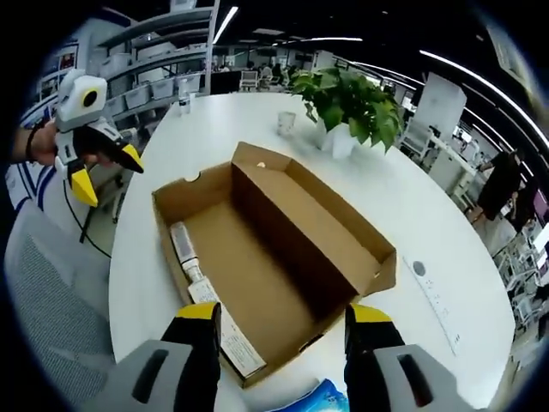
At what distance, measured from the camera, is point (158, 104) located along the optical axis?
1.318 m

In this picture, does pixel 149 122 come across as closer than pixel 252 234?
No

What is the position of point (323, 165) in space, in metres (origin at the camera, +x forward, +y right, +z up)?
(0.515, 0.122, 0.165)

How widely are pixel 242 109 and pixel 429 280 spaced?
3.495ft

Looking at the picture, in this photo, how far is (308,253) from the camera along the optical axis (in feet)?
0.744

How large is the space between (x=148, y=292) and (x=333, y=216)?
359 millimetres

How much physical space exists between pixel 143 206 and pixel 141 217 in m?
0.034

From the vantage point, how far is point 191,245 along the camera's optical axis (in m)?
0.252

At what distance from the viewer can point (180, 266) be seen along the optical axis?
22.7 centimetres

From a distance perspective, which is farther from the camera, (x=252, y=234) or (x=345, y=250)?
(x=252, y=234)

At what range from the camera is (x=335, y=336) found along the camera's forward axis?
21.6 centimetres

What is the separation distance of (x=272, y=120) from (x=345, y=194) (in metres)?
0.537

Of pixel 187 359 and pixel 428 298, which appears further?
pixel 428 298

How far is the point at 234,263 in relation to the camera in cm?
27.0

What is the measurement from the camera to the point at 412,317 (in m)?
0.237

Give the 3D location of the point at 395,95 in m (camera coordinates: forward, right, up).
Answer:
(3.610, 3.317, 3.675)

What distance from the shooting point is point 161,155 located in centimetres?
45.9
